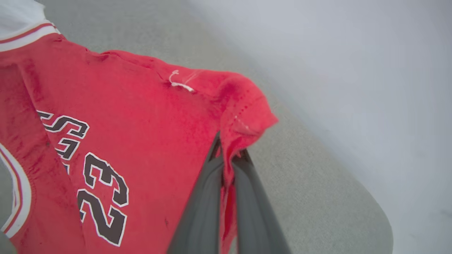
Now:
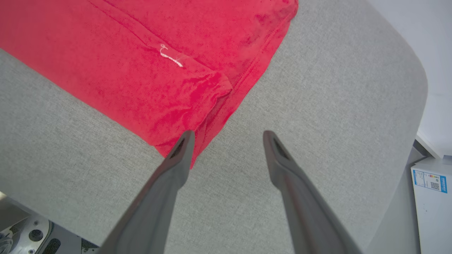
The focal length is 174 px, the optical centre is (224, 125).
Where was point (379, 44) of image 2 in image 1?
[348, 208]
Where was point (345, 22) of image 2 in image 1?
[320, 190]
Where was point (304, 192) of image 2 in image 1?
on the gripper
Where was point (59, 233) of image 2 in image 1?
out of view
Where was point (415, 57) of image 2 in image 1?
[381, 215]
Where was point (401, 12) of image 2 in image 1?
[373, 166]
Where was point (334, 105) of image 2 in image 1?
out of view
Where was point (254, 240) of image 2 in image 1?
out of view
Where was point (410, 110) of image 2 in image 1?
out of view
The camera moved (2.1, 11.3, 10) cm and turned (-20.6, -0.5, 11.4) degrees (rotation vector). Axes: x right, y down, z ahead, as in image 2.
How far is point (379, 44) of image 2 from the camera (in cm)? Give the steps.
Same point in image 1: (348, 208)
Lens distortion: too large to triangulate
Depth ≈ 26.1 cm
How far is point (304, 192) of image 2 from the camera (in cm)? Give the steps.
Same point in image 1: it moves with the camera, so can't triangulate
Depth ≈ 6.9 cm
